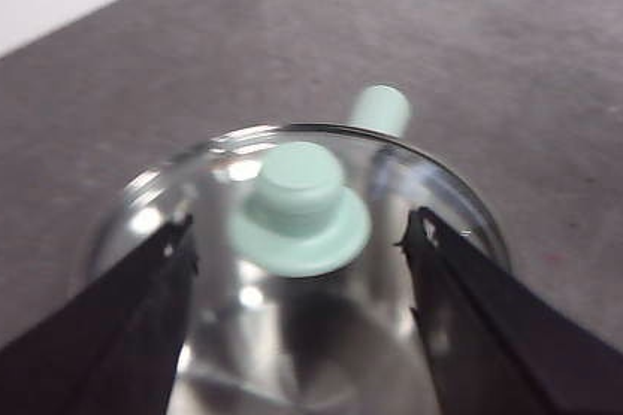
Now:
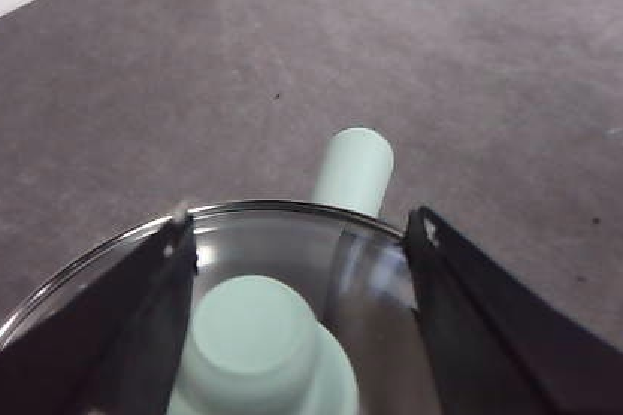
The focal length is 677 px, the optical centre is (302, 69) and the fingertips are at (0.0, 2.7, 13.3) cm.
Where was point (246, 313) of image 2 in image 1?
[297, 159]
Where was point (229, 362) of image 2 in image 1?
[283, 181]
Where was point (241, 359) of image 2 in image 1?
[291, 180]
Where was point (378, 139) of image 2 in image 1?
[399, 96]
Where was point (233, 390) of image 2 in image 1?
[285, 198]
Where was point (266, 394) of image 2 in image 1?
[307, 203]
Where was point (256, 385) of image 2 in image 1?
[301, 196]
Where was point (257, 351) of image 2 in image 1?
[302, 177]
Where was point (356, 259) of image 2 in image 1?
[384, 166]
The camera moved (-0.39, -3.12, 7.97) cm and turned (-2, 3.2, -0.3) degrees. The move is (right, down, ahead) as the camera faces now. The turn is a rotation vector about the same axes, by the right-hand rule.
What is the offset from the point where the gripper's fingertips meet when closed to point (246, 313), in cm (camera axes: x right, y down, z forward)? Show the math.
Same point in image 1: (297, 159)
Lens distortion: small
Without the rotation = (297, 159) rotated by (2, -3.2, 0.3) degrees = (259, 135)
Disparity in y = 135 - 313 = -178 px
Pixels from centre = 135 - 69 = 66 px
Depth = (focal length · move down - pixels from centre · move ahead) / disparity = (677 · (-3.12) - 66 · 7.97) / (-178) = (-2112.24 - 526.02) / (-178) = -2638.26 / (-178) = 14.8 cm
Right of the camera = (x - centre x) · depth / focal length = (246 - 302) · 14.8 / 677 = -1.2 cm
Down from the camera = (y - centre y) · depth / focal length = (313 - 69) · 14.8 / 677 = 5.3 cm
Offset = (right, down, depth) - fingertips = (-1.2, 5.3, 14.8) - (0.0, 2.7, 13.3) = (-1.2, 2.6, 1.5) cm
Between the fingers? no
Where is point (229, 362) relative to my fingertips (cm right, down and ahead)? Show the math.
Same point in image 1: (283, 181)
Lens distortion: small
Without the rotation = (283, 181) rotated by (2, -3.2, 0.3) degrees = (245, 157)
Disparity in y = 157 - 362 = -205 px
Pixels from centre = 157 - 69 = 88 px
Depth = (focal length · move down - pixels from centre · move ahead) / disparity = (677 · (-3.12) - 88 · 7.97) / (-205) = (-2112.24 - 701.36) / (-205) = -2813.6 / (-205) = 13.7 cm
Right of the camera = (x - centre x) · depth / focal length = (229 - 302) · 13.7 / 677 = -1.5 cm
Down from the camera = (y - centre y) · depth / focal length = (362 - 69) · 13.7 / 677 = 5.9 cm
Offset = (right, down, depth) - fingertips = (-1.5, 5.9, 13.7) - (0.0, 2.7, 13.3) = (-1.5, 3.2, 0.4) cm
Between the fingers? no
